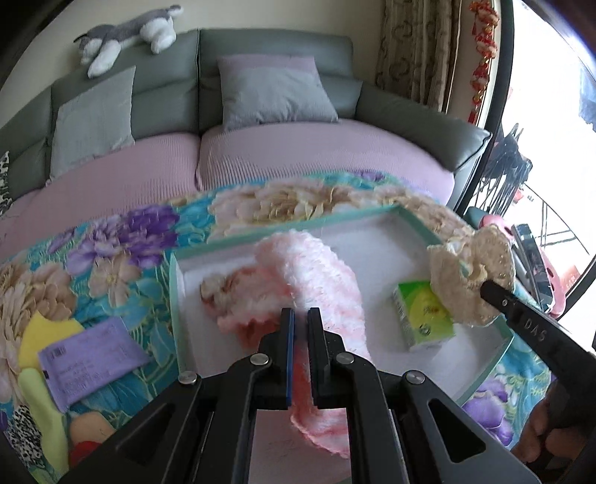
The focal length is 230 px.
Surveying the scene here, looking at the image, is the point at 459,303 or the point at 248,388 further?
the point at 459,303

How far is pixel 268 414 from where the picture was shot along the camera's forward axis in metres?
0.138

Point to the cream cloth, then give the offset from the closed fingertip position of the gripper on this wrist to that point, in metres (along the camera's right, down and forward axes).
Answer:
(469, 275), offset (0.155, -0.017, 0.032)

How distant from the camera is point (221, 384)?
0.213ft

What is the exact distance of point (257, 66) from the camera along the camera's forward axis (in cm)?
59.1

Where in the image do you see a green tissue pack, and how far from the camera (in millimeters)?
[425, 317], 173 millimeters

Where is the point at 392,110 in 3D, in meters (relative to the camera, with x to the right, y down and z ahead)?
(0.415, -0.640, 0.788)

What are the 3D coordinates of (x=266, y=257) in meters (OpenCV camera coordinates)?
(-0.019, 0.001, 0.144)

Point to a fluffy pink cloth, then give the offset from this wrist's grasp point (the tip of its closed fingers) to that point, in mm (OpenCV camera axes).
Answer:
[317,275], offset (13, -23, 9)

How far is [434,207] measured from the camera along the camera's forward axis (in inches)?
13.60

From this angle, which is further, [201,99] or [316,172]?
[201,99]

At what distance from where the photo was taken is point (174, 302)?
168 millimetres

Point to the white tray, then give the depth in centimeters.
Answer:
(387, 238), 27.8 centimeters

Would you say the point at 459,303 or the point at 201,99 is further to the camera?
the point at 201,99

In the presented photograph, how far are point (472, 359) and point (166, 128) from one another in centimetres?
103.1

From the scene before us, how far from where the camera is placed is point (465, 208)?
86.0cm

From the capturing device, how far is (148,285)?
207 millimetres

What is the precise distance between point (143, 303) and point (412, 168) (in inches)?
26.29

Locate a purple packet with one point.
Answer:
(89, 357)

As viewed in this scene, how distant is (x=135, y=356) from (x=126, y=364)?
11 millimetres

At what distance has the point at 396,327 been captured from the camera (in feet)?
0.634

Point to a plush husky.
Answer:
(126, 33)

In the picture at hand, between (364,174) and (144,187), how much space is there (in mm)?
447
